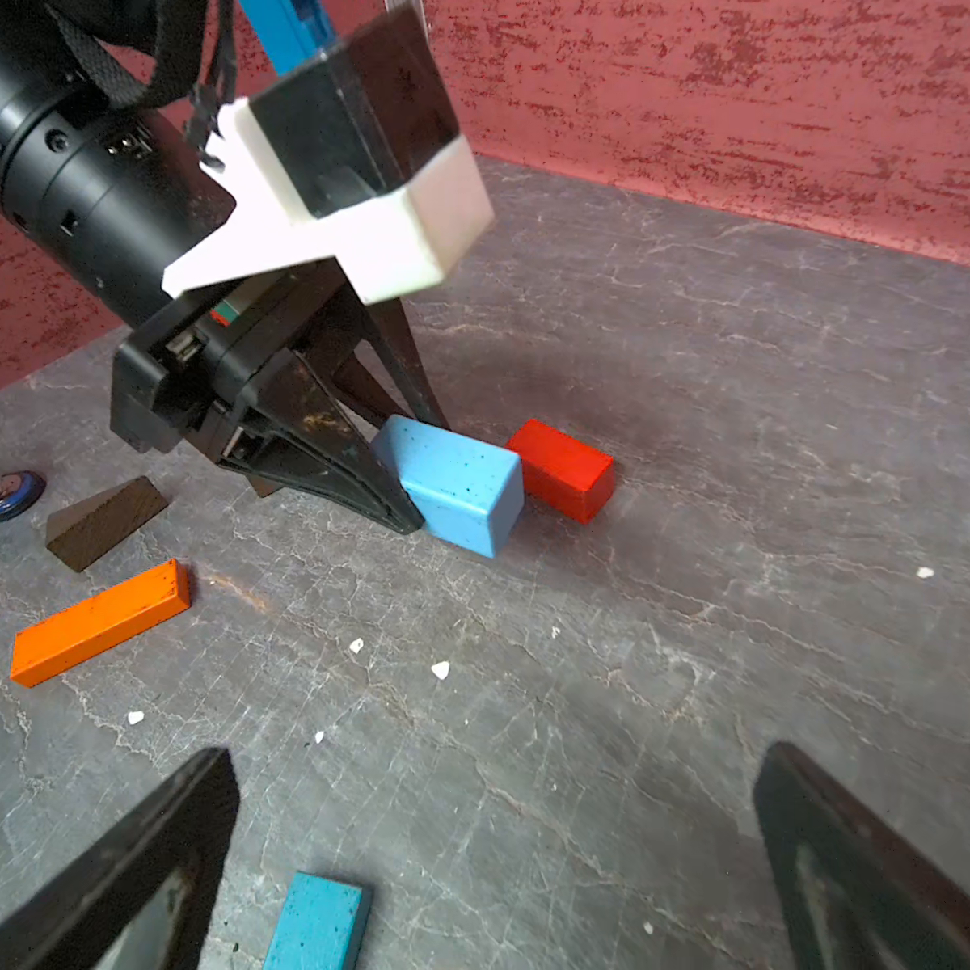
In the wrist cam, what up/down offset separates the end effector's pointing axis from the flat blue bar? (in mm)
=> I'd say 139 mm down.
Say how far the tool tip is from the tilted light blue block located at (458, 487). (in mm)
=> Distance is 109 mm.
How far does the red block located at (559, 470) lie from the point of view of this shot? (in mm)
=> 304 mm from the camera.
Is the pointing axis of your fingers within 30 mm of the red block located at (559, 470)?
=> no
Along the gripper's axis, how far is the flat blue bar ahead of the jaws? (in mm)
=> Approximately 47 mm.
